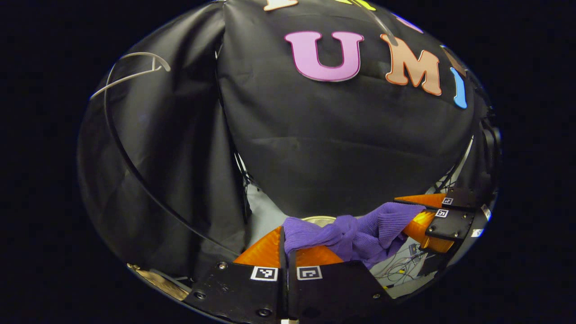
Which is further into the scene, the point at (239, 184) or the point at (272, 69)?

the point at (239, 184)

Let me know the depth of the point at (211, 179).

roughly 52.5 centimetres

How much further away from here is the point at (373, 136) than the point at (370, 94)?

roughly 8.4 centimetres

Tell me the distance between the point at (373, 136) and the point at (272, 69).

roughly 49.4 centimetres

